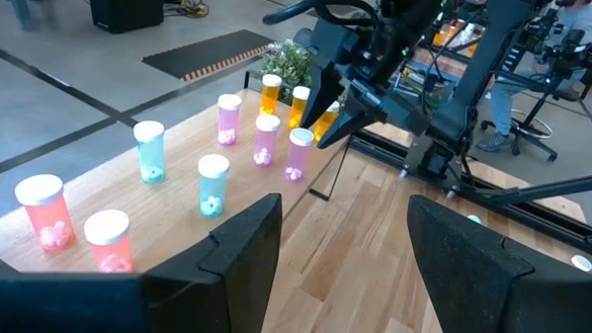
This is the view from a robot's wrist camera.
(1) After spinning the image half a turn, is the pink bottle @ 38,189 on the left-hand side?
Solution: No.
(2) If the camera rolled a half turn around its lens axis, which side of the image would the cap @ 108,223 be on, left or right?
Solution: Right.
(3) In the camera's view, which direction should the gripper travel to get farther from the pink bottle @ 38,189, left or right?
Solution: Right.
